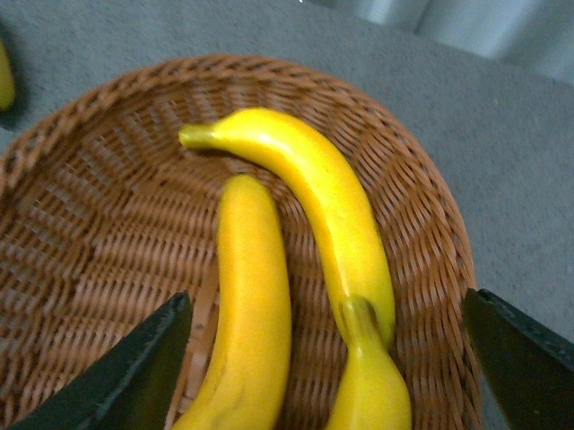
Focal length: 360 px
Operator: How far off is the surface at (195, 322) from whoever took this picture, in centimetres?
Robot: Approx. 21.1 cm
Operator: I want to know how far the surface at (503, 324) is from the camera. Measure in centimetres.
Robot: Approx. 8.5 cm
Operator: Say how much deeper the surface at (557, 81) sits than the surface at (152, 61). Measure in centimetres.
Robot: Approx. 8.3 cm
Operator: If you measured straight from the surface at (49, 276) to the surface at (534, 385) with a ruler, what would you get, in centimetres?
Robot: Approx. 22.5 cm
